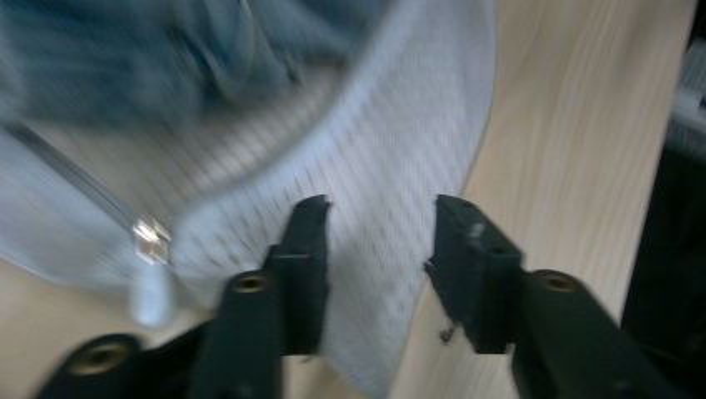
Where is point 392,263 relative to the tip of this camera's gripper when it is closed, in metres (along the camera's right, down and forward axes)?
(0.004, 0.015, 0.011)

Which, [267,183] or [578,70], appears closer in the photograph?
[267,183]

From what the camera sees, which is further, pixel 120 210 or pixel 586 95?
pixel 586 95

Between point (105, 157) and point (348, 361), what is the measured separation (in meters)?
0.114

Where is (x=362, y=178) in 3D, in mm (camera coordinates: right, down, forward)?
(3, -8, 139)

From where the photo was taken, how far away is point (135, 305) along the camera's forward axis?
0.107 m

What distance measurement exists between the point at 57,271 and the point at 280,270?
0.086 meters

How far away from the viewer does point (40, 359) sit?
0.405ft

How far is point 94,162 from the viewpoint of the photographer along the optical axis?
130 millimetres

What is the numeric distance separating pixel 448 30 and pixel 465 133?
0.050 meters

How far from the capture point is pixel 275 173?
0.133m

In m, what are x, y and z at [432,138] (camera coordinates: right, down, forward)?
(0.033, -0.026, 0.153)

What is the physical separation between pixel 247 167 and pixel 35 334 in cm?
9.4

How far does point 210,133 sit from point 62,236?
61mm

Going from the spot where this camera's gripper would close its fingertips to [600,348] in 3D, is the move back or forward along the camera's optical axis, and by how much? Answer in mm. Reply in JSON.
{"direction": "back", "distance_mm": 61}

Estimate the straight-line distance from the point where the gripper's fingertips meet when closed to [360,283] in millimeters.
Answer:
22

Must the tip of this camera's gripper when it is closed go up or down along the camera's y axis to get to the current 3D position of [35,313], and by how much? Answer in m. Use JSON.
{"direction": "down", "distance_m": 0.033}

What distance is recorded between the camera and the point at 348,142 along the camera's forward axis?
0.145 metres

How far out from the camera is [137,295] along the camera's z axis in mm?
108

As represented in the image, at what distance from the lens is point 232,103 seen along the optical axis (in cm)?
15.7

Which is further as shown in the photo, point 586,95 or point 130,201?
point 586,95

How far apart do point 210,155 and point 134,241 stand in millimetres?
42

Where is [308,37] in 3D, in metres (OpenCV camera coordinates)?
(-0.020, -0.073, 0.163)

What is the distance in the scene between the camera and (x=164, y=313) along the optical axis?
0.106 m

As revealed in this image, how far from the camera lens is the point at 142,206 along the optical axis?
0.405ft
